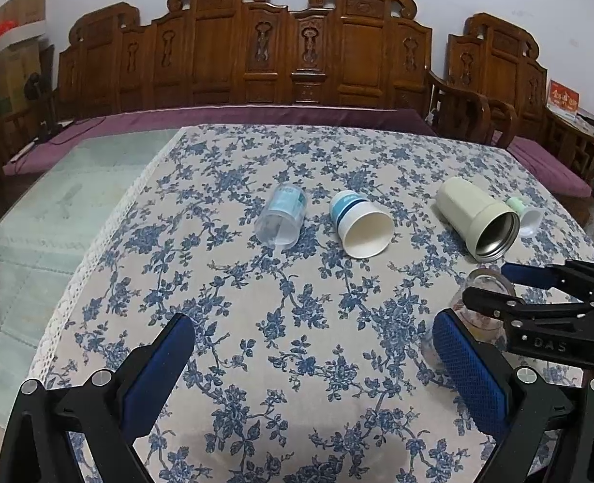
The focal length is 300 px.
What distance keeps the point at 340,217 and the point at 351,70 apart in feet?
3.791

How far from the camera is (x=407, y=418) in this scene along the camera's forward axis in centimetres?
23.1

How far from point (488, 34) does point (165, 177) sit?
1.657m

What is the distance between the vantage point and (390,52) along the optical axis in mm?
1167

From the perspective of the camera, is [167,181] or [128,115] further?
[128,115]

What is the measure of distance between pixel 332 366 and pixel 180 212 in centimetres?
33.3

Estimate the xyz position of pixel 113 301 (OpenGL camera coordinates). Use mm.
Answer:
(-232, -77, -319)

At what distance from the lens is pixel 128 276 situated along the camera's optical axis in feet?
1.149

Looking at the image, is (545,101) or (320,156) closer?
(320,156)

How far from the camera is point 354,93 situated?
127.3 cm

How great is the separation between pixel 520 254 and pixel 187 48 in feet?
5.087

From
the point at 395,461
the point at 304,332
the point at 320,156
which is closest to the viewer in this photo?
the point at 395,461

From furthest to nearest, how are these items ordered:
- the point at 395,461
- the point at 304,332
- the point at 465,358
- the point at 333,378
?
the point at 304,332, the point at 333,378, the point at 395,461, the point at 465,358

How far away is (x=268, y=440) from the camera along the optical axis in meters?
0.219

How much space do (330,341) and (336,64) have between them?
1317 millimetres

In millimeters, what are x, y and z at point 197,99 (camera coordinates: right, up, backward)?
(-505, 697, -1297)

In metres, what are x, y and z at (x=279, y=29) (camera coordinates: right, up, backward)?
(-0.096, 0.989, -1.141)

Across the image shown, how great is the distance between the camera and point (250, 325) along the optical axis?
1.020ft

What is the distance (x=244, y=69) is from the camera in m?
1.233

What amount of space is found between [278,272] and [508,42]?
1.738 metres

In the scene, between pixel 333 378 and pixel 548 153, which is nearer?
pixel 333 378

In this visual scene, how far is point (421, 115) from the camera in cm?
125.8

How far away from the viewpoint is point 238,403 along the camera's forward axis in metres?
0.245
